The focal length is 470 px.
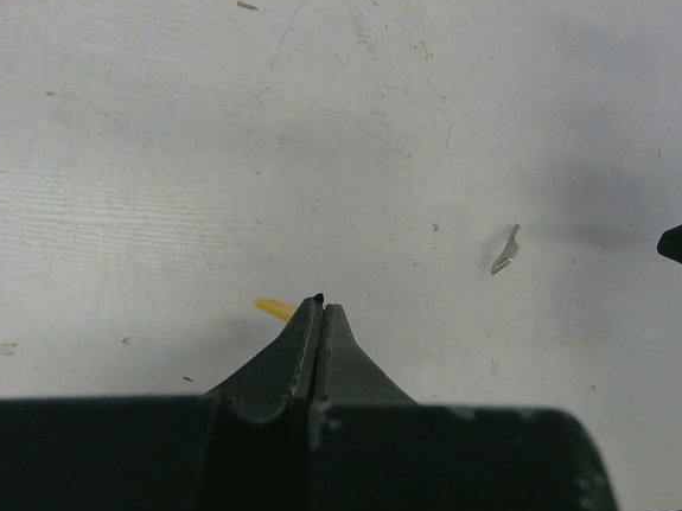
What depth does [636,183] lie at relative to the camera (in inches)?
15.91

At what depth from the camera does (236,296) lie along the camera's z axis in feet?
0.87

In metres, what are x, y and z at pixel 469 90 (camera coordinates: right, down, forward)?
(0.094, -0.121, 0.341)

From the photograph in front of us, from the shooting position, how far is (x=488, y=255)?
1.103 feet

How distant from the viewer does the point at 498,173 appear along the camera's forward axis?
0.35 m

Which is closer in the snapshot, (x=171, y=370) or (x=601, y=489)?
(x=601, y=489)

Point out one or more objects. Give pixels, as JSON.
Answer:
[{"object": "keyring", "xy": [273, 307]}]

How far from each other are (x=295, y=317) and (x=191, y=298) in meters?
0.14

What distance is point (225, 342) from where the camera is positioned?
0.856 ft

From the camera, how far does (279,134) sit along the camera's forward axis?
0.927 ft

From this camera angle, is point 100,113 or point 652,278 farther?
point 652,278

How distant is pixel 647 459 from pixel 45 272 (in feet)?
1.51

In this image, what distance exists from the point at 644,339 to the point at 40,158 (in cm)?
45.7

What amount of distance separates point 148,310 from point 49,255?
5.5 cm

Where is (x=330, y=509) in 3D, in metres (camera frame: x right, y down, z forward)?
(-0.001, 0.016, 0.029)

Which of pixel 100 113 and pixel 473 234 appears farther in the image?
pixel 473 234

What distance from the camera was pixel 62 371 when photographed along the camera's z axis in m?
0.23

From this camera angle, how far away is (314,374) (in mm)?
90
